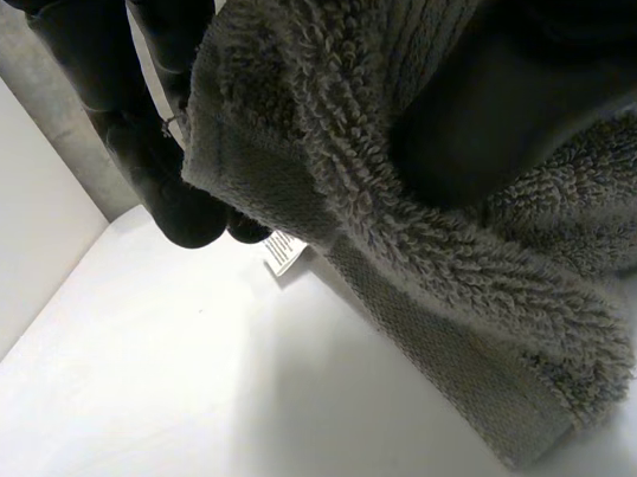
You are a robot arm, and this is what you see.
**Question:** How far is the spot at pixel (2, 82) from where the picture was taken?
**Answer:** 0.612 metres.

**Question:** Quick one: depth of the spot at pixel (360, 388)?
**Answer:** 0.169 metres.

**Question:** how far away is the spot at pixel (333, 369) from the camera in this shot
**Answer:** 0.184 metres.

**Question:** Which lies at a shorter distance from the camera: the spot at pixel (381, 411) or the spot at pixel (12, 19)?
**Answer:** The spot at pixel (381, 411).

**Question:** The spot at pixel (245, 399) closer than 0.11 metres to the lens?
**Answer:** No.

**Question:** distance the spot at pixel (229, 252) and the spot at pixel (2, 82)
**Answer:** 0.484 metres.

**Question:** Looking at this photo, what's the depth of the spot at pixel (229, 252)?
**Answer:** 0.349 metres.

